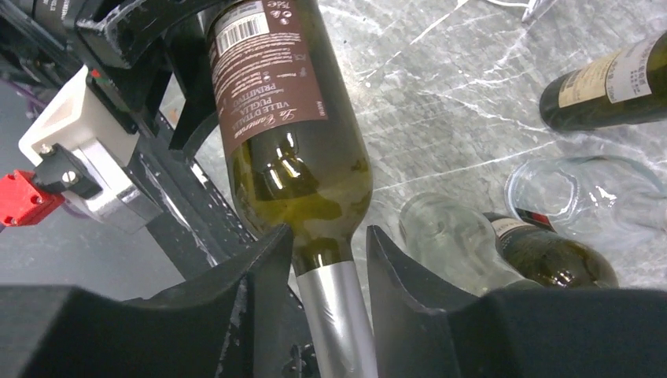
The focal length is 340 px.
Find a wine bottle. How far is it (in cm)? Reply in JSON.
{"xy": [292, 143], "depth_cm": 15.3}
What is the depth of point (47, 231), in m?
0.509
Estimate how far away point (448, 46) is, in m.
0.447
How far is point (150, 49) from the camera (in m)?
0.189
